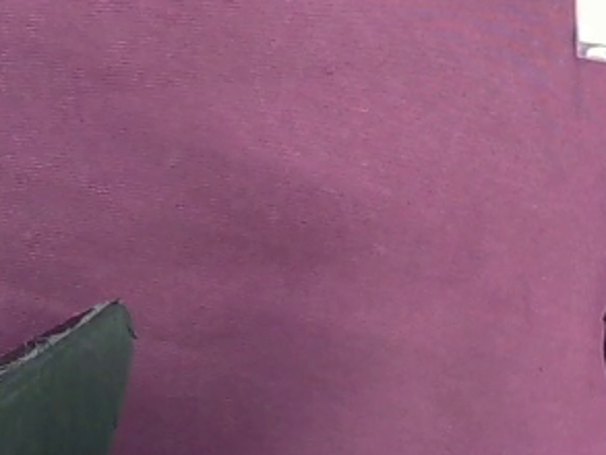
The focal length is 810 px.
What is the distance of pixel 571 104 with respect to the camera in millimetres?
231

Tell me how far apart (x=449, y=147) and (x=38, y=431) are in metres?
0.13

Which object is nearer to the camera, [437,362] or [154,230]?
[154,230]

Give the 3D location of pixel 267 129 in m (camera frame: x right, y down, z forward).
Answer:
(-0.008, -0.023, 0.188)

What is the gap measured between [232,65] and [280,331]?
0.202ft

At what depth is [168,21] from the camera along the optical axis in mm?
180

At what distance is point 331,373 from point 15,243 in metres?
0.07

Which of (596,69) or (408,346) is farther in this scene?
(596,69)

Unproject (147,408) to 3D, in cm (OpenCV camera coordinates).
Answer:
(-3.1, 3.7, 17.3)

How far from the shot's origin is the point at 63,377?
0.12 m

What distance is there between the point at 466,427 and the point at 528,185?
2.69 inches

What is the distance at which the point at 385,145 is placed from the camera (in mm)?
202

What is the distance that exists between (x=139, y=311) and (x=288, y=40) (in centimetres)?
7.1

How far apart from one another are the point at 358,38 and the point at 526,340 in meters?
0.09

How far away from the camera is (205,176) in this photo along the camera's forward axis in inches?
7.14

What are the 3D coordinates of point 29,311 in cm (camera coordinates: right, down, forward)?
(-5.2, 1.6, 16.5)

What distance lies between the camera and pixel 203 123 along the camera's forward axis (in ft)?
0.60

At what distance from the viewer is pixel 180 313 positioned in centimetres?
17.7

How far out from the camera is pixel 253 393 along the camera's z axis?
0.18 meters

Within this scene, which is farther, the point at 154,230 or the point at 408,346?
the point at 408,346

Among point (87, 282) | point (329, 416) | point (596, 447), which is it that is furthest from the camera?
point (596, 447)

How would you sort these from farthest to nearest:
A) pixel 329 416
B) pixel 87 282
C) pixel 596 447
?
pixel 596 447 → pixel 329 416 → pixel 87 282

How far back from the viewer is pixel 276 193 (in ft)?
0.62
